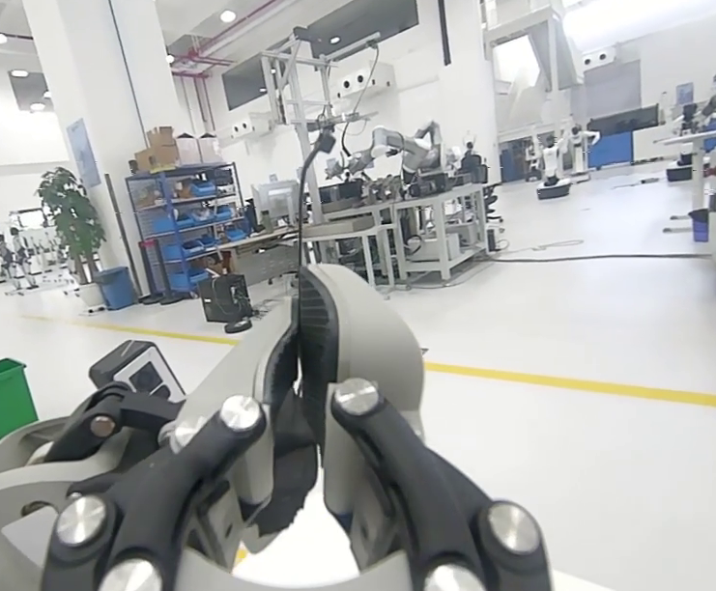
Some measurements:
Please compare point [186, 235] and point [224, 42] and say which is nearer to the camera.

Point [186, 235], by the look of it.

Tell me the distance between the camera and point [452, 275]. Answer in m.

Approximately 4.19 m.

What's the depth to point [141, 215] in m?

Roughly 4.43 m.

Is the gap between the camera and point [366, 197] smaller than 2.2 m? (yes/no)

No

